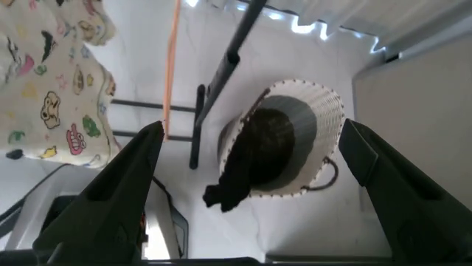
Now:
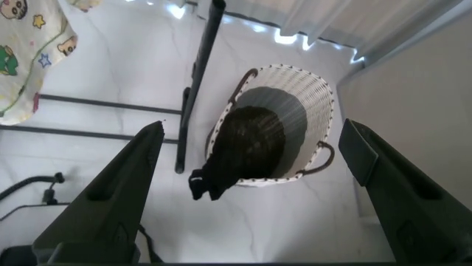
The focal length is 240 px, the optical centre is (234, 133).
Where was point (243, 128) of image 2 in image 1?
[254, 125]
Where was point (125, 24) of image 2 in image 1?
[139, 17]
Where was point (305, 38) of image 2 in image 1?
[324, 26]
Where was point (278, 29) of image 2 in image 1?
[296, 17]
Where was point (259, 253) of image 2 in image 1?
[264, 241]
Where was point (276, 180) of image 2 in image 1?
[281, 196]
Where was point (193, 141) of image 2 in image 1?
[206, 138]
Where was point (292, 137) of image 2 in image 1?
[301, 140]
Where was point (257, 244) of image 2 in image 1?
[263, 233]
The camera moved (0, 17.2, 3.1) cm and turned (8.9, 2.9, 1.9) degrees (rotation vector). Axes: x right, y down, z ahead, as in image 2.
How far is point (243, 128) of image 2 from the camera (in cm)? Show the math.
Same point in image 1: (254, 125)
Lens distortion: small
Without the rotation = (254, 125) rotated by (-8.9, -2.9, -1.9) degrees = (242, 162)
Shift in y = 162 − 128 = 34 px
Pixels from centre = 162 − 133 = 29 px
Depth = (focal length × move down − pixels from centre × move ahead) / shift = (240 × 17.2 − 29 × 3.1) / 34 = (4128 − 89.9) / 34 = 4038.1 / 34 = 118.8 cm
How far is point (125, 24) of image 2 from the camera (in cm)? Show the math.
Same point in image 1: (139, 17)
Lens distortion: small
Without the rotation = (139, 17) rotated by (-8.9, -2.9, -1.9) degrees = (128, 61)
Shift in y = 61 − 24 = 37 px
Pixels from centre = 61 − 133 = -72 px
Depth = (focal length × move down − pixels from centre × move ahead) / shift = (240 × 17.2 − (-72) × 3.1) / 37 = (4128 − (-223.2)) / 37 = 4351.2 / 37 = 117.6 cm
